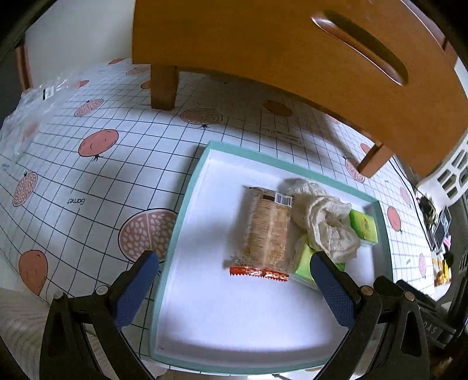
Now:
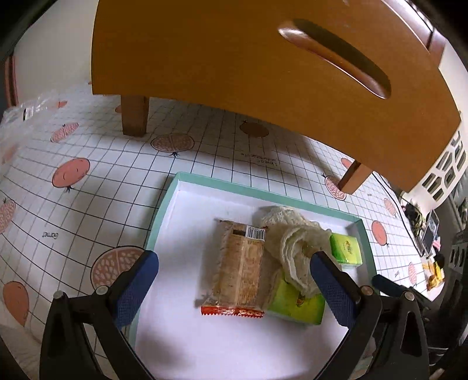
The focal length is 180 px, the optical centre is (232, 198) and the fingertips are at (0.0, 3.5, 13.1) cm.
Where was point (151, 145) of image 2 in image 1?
[180, 118]
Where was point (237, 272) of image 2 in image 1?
[266, 233]
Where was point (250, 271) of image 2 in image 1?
[278, 233]
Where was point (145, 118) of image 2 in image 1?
[174, 93]
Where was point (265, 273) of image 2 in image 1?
[290, 238]
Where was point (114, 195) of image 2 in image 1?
[145, 162]
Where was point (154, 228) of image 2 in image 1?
[187, 192]
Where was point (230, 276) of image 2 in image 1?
[259, 237]
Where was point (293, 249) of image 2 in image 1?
[318, 216]
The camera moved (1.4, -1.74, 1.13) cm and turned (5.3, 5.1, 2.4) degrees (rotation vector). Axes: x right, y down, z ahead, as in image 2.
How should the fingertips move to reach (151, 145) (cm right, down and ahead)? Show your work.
In image 1: (180, 118)
Lens distortion: too large to triangulate
Depth by eye ≈ 23.9 cm
Right of the camera ≈ -12.1 cm
Down from the camera ≈ -7.9 cm
Offset = (right, down, depth) - fingertips = (-12.1, -7.9, 23.9) - (0.0, 3.5, 13.1) = (-12.1, -11.4, 10.8) cm
Between the fingers? no
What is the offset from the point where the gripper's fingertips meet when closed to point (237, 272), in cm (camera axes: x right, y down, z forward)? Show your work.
In image 1: (266, 233)
Lens distortion: too large to triangulate
Depth by eye ≈ 14.7 cm
Right of the camera ≈ 0.4 cm
Down from the camera ≈ 6.3 cm
Offset = (right, down, depth) - fingertips = (0.4, 6.3, 14.7) - (0.0, 3.5, 13.1) = (0.4, 2.8, 1.6) cm
Between the fingers? no
